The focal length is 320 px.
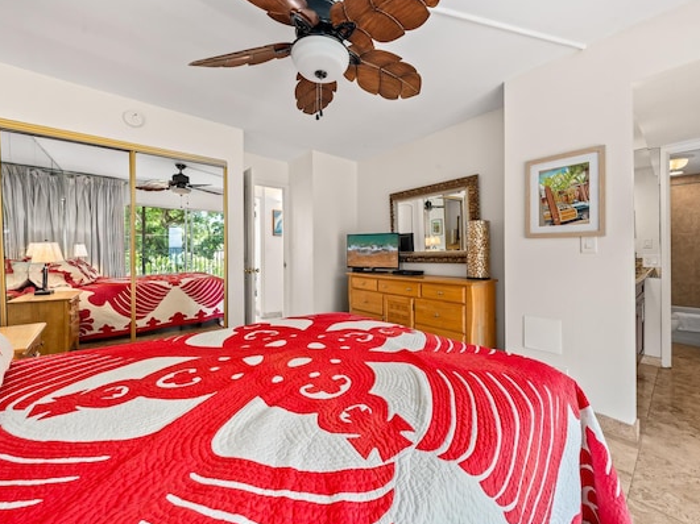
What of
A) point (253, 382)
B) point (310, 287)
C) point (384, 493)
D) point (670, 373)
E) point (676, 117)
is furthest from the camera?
point (310, 287)

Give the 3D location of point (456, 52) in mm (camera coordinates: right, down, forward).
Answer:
(721, -1403, 2037)

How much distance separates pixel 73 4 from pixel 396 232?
3109mm

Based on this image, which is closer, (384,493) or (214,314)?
(384,493)

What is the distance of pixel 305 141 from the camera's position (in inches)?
148

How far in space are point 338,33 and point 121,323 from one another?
9.59ft

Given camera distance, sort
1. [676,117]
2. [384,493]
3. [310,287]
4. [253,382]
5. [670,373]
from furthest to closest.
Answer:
1. [310,287]
2. [670,373]
3. [676,117]
4. [253,382]
5. [384,493]

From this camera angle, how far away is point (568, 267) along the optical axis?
2022 mm

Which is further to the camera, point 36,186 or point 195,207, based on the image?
point 195,207

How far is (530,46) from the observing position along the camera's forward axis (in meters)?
1.94

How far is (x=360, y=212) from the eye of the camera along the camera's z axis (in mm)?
4479

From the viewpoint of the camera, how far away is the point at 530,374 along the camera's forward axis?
101cm

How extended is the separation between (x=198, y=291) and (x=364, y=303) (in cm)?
173

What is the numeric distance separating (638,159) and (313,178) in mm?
3601

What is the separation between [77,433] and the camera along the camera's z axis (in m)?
0.74

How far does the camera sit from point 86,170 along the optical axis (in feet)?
9.08

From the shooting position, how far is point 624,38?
1756 mm

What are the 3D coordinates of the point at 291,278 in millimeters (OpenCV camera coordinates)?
(-801, 231, 4601)

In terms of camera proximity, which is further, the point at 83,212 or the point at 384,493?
the point at 83,212

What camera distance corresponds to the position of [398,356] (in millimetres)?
1183

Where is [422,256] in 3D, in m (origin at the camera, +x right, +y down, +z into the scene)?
(0.83, -0.07, 3.51)

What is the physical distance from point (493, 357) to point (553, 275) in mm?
1303

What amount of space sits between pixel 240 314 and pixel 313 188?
176 cm
